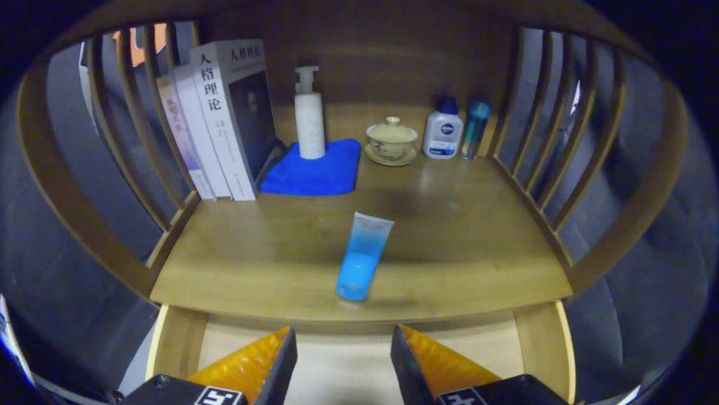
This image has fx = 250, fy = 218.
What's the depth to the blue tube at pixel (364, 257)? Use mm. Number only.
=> 241
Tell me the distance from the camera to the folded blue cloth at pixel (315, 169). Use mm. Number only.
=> 386
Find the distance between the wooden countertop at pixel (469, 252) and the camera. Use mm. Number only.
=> 278
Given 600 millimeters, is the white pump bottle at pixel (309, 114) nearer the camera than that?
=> yes
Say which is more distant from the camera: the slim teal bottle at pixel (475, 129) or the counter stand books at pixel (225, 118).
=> slim teal bottle
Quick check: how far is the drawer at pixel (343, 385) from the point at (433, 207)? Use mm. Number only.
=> 299
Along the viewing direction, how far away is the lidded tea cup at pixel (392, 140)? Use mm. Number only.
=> 385
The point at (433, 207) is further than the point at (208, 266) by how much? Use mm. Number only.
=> 96
